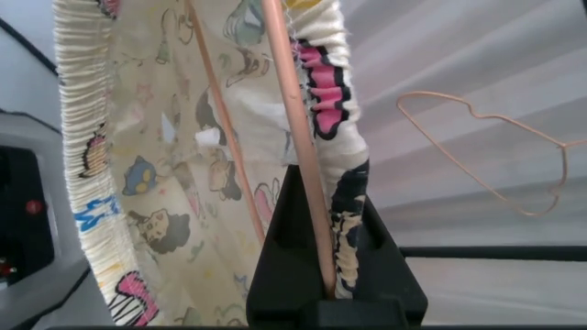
Q1. At what distance from the camera does point (516, 137) appear? Use centimetres. Roughly is fine. Digits only.
A1. 85

Q2. At what distance from the camera does point (549, 307) appear? Use centimetres. Roughly is fine. Digits only.
A2. 82

Q3. Point (35, 126) and point (514, 85): how much farther off is the second one? Use centimetres. Roughly is fine. Digits only.
A3. 15

Q4. Which one is closer up, point (51, 174) or point (530, 170)?
A4. point (51, 174)

Q5. For the log: distance between point (549, 307) and point (35, 126)? Use centimetres. Roughly is fine. Digits only.
A5. 143

Q6. how far between point (516, 137) and point (514, 85)
Use centimetres. Roughly is fine. Digits only.
A6. 15

Q7. If you stretched a string from point (51, 174) straight to point (469, 216), how long would it be? Use centimetres. Roughly is fine. Digits only.
A7. 118

